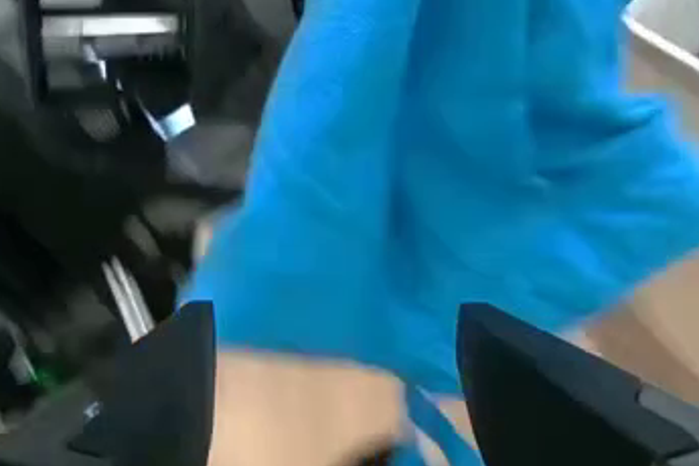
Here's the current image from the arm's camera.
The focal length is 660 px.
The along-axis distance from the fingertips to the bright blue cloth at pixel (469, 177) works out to 48 mm.
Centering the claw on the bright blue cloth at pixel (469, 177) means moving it 30 mm right and 11 mm up.
